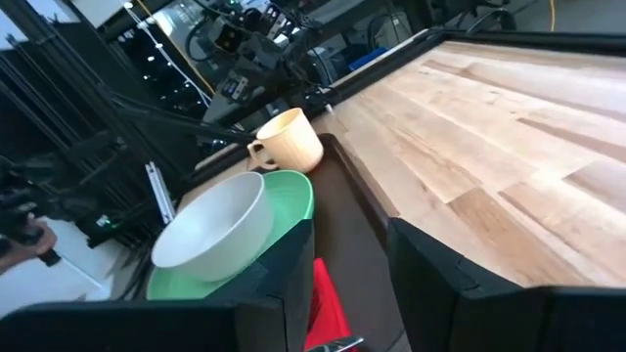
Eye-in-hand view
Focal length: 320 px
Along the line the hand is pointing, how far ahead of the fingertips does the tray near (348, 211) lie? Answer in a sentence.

The gripper's remaining advance to be level with the tray near (348, 211) is 25.5 centimeters.

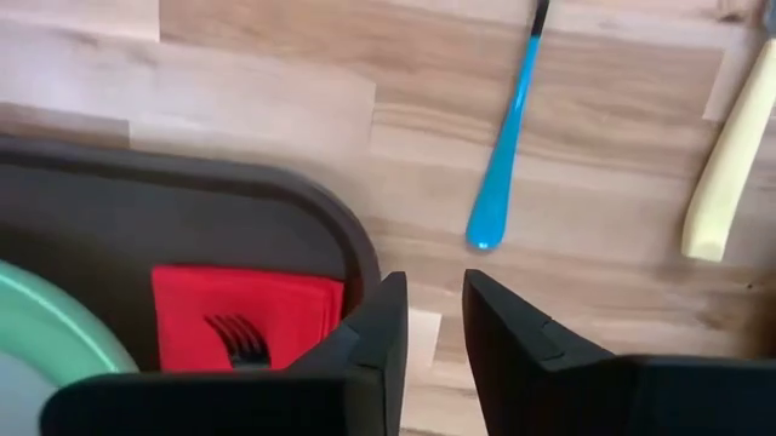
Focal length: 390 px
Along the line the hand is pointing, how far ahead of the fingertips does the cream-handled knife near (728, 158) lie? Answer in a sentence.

The gripper's remaining advance to be level with the cream-handled knife near (728, 158) is 10.0 centimeters.

